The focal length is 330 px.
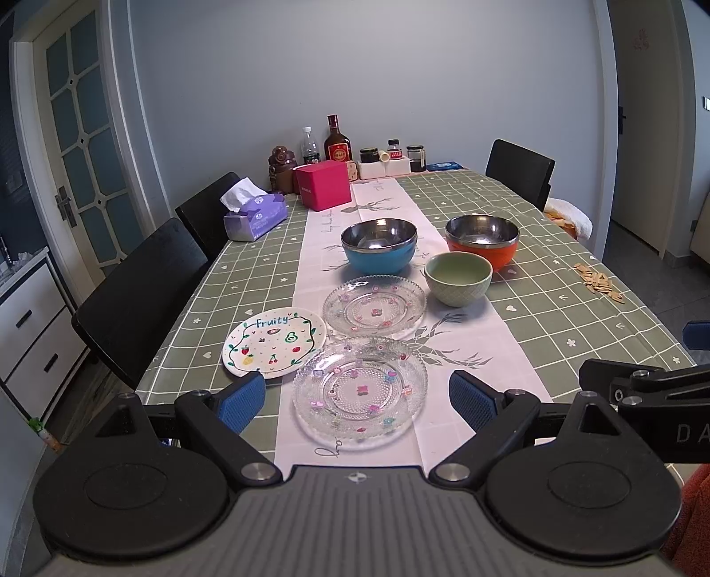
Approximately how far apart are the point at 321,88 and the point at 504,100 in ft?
2.424

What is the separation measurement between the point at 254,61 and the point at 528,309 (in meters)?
1.223

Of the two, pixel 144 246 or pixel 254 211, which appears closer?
pixel 144 246

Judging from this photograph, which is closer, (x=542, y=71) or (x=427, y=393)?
(x=427, y=393)

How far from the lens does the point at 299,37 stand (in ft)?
3.059

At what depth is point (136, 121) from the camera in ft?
3.358

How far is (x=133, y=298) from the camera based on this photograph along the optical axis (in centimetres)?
48.7

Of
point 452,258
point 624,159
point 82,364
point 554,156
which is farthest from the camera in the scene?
point 624,159

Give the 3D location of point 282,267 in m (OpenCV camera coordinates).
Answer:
(-0.147, -0.058, 0.648)

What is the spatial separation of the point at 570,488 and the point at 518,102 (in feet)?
4.875

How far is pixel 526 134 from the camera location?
115.9cm

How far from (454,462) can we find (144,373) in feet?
1.633

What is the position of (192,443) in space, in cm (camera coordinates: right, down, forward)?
(-4.5, 4.0, 7.7)

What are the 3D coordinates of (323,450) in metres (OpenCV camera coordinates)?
(-0.032, 0.152, 0.301)

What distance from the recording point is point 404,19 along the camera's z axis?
90.9 centimetres

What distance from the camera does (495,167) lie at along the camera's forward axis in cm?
101.4

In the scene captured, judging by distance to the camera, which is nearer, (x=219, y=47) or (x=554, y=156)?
(x=219, y=47)

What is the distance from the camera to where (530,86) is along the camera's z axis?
3.417 ft

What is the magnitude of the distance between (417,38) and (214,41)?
0.775m

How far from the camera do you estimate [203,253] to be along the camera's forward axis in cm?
73.0

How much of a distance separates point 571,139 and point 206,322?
1.599 metres

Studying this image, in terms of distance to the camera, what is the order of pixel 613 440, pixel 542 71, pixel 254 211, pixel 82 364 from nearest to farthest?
pixel 613 440, pixel 254 211, pixel 542 71, pixel 82 364

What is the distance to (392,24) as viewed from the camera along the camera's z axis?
920 millimetres
